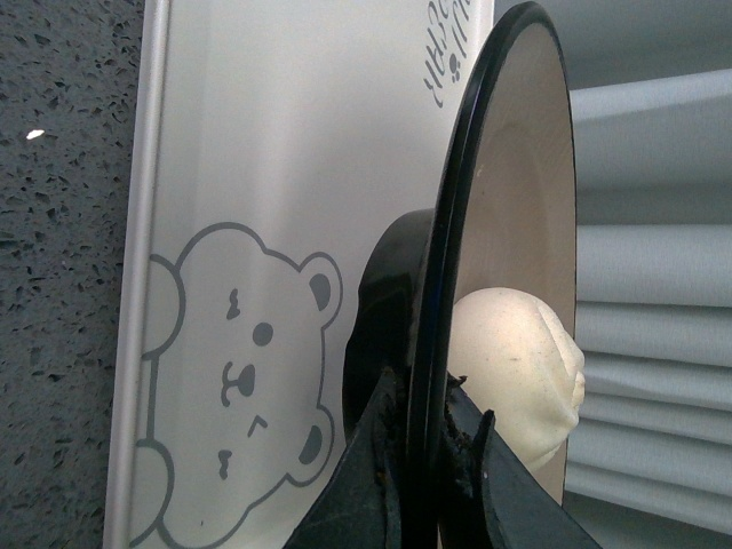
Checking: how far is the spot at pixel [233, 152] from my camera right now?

Approximately 15.5 cm

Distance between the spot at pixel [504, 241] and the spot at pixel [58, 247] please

Approximately 15.3 cm

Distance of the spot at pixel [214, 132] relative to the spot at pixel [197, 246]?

Approximately 3.8 cm

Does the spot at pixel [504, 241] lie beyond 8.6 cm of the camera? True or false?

True

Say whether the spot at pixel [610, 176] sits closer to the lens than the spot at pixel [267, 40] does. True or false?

False

